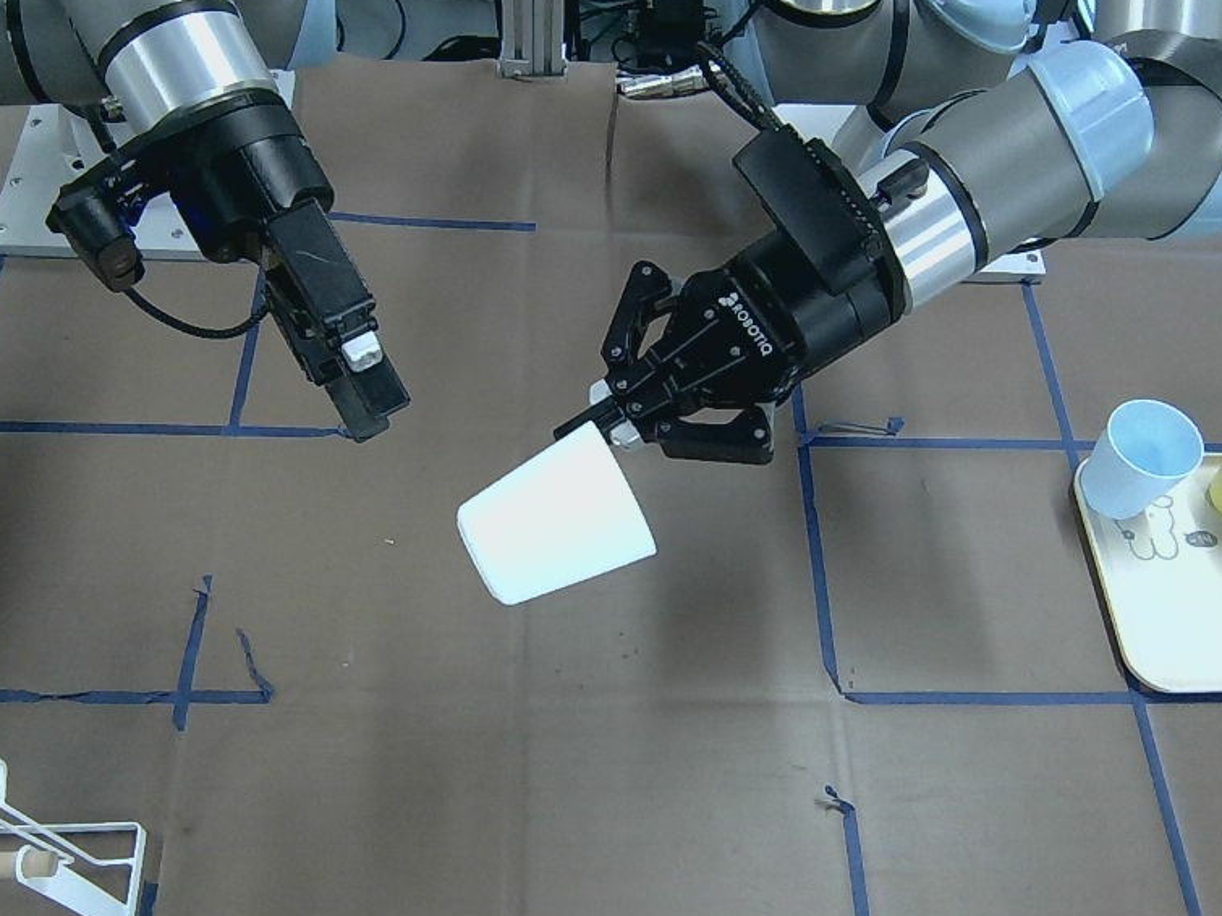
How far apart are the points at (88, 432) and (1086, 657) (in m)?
0.839
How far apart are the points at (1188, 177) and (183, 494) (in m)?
0.763
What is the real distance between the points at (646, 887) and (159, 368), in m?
0.609
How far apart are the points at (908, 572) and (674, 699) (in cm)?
22.8
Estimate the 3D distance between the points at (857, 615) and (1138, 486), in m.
0.249
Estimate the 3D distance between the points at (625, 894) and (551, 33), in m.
0.849
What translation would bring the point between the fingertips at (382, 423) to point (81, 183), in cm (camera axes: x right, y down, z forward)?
-12.8, -10.6, -6.9
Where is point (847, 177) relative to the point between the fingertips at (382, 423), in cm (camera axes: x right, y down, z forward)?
22.8, -10.1, -9.7
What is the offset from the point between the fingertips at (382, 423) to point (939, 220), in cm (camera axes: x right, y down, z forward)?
28.3, -9.4, -5.0
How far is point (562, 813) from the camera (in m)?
0.808
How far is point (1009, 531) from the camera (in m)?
0.945
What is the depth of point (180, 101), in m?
0.545
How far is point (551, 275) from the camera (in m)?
1.060
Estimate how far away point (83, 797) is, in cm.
80.0
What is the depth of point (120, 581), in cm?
88.7
